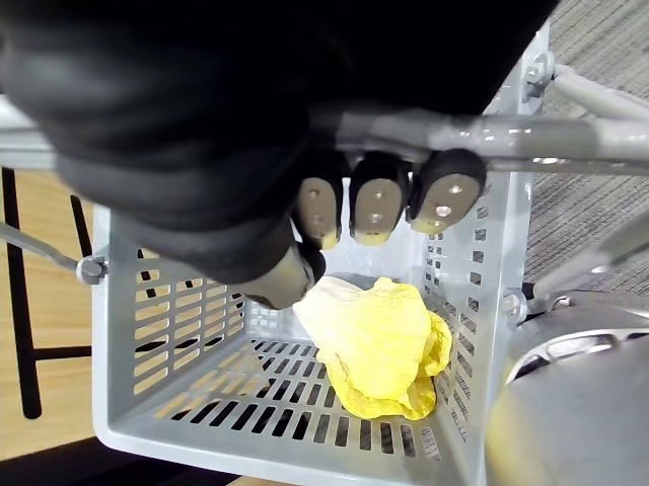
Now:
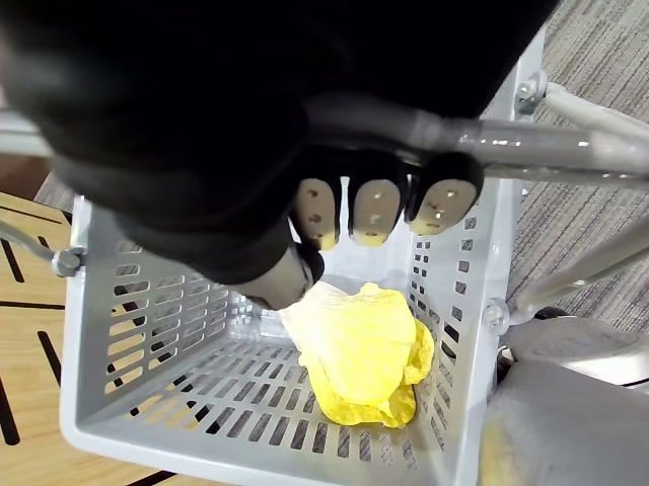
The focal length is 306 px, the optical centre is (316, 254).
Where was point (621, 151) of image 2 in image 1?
moved
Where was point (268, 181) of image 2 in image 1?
on the gripper
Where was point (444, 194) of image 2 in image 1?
on the gripper
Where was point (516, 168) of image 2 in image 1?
on the gripper
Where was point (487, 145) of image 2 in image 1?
moved
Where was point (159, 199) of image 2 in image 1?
on the gripper
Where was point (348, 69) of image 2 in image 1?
on the gripper
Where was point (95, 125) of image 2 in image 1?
on the gripper
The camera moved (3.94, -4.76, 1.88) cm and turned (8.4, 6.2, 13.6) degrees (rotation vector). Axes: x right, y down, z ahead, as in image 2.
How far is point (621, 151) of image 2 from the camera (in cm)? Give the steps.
Match in image 1: it moved, so can't triangulate
Depth by eye ≈ 7.0 cm
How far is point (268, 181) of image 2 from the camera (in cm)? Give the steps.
Match in image 1: it moves with the camera, so can't triangulate
Depth by eye ≈ 6.0 cm
